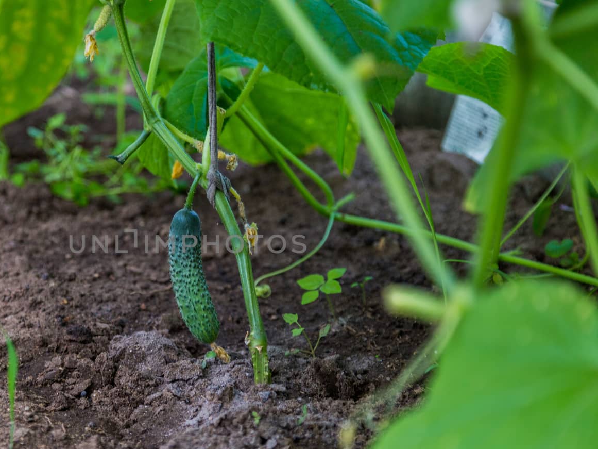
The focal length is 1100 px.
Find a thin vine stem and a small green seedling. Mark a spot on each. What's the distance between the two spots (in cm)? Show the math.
Thin vine stem: pixel (284, 151), depth ≈ 92.3 cm
Small green seedling: pixel (303, 332), depth ≈ 87.0 cm
Difference across the image ≈ 14.8 cm
Depth difference = 92.3 − 87.0 = 5.3 cm
Total distance = √(difference across the image² + depth difference²) = √(14.8² + 5.3²) = 15.7 cm
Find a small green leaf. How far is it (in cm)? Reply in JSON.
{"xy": [295, 125], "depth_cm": 98.3}
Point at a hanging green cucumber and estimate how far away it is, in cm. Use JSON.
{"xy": [192, 273], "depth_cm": 77.5}
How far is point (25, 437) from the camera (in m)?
0.724
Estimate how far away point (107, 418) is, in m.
0.771
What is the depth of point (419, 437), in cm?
51.4
